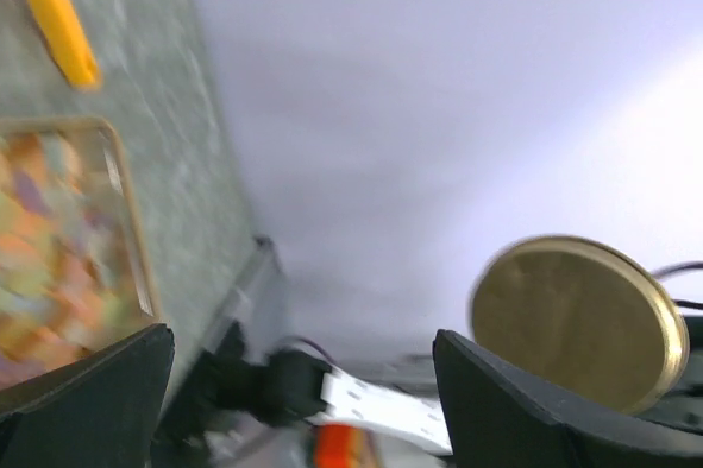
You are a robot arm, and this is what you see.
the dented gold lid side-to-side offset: right 4 inches
